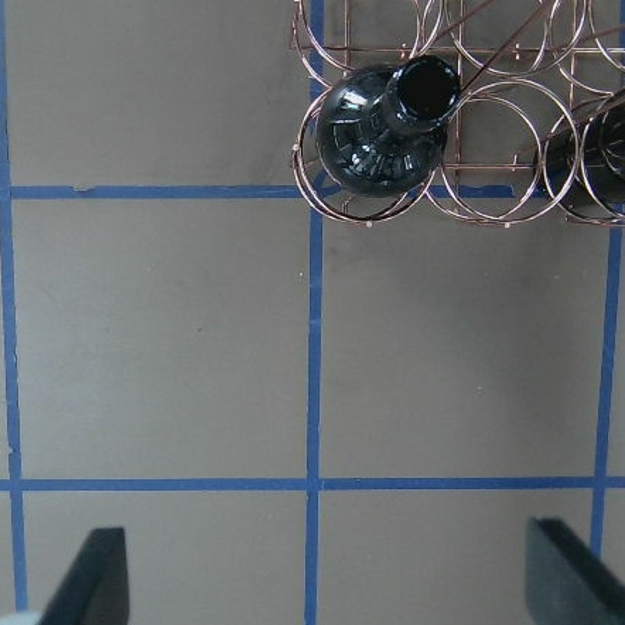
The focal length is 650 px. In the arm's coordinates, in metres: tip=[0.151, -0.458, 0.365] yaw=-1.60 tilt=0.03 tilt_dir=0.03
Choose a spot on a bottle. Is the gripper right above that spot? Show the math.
Bottle: pixel (385, 115)
Going straight down, the gripper lands at: (291, 338)
Offset right in the image ≈ 0.039 m
Offset up in the image ≈ 0.128 m
Image right, in the arm's axes = (cos(yaw), sin(yaw)) = (cos(-1.60), sin(-1.60)) = (-0.029, -1.000)
Image up, in the arm's axes = (-sin(yaw), cos(yaw)) = (1.000, -0.029)
Move = offset right × image right + offset up × image up = 0.039 × (-0.029, -1.000) + 0.128 × (1.000, -0.029) = (0.127, -0.043) m
New position = tip + move = (0.151, -0.458) + (0.127, -0.043) = (0.278, -0.501) m
Distance to move = √(0.127² + (-0.043)²) = 0.134 m
Lined up (within 0.02 m)? 0.134 ≥ 0.02, so no
